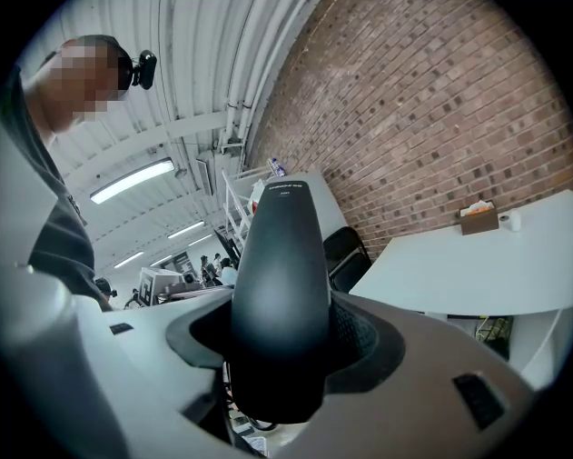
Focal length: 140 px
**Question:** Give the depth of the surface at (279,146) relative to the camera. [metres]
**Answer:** 1.475

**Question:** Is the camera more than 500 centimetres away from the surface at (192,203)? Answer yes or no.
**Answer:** no

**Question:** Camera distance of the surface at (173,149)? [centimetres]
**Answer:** 149.0

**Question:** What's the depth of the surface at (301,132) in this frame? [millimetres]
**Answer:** 1132

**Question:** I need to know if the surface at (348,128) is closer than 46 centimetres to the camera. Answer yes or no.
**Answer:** no

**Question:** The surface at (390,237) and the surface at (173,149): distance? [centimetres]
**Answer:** 283.8

